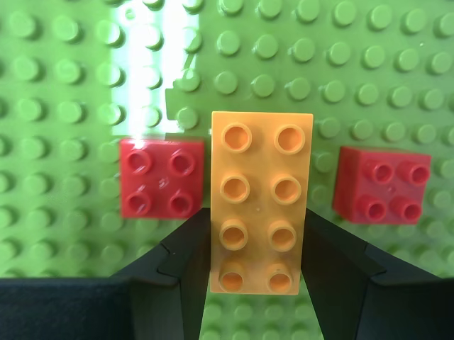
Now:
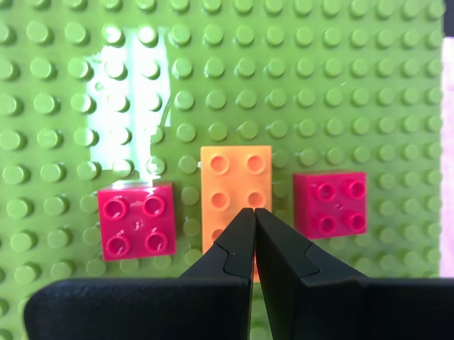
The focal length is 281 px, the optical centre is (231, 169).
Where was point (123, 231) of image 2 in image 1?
[144, 187]
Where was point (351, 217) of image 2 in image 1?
[405, 205]
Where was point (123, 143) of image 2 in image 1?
[151, 87]
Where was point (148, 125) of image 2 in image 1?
[183, 69]
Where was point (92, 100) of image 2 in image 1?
[121, 31]
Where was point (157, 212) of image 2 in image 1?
[185, 171]
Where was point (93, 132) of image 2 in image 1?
[120, 69]
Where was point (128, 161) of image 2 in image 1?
[155, 108]
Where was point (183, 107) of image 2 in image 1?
[226, 51]
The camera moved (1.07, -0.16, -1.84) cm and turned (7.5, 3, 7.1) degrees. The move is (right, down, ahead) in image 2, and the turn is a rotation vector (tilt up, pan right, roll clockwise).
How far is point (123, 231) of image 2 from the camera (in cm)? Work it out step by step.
Same point in image 1: (144, 187)
Lens distortion: small
Without the rotation = (144, 187) rotated by (-7.5, -3, -7.1) degrees = (131, 237)
Shift in x = 131 − 123 = 8 px, too small to triangulate
Estimated depth ≈ 12.6 cm
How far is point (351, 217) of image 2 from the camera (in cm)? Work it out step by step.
Same point in image 1: (405, 205)
Lens distortion: small
Without the rotation = (405, 205) rotated by (-7.5, -3, -7.1) degrees = (394, 220)
Shift in x = 394 − 351 = 43 px
Pixels from centre = 394 − 231 = 163 px
Depth = (focal length × move right − pixels from centre × move ahead) / shift = (281 × 1.07 − 163 × (-1.84)) / 43 = (300.67 − (-299.92)) / 43 = 600.59 / 43 = 14.0 cm
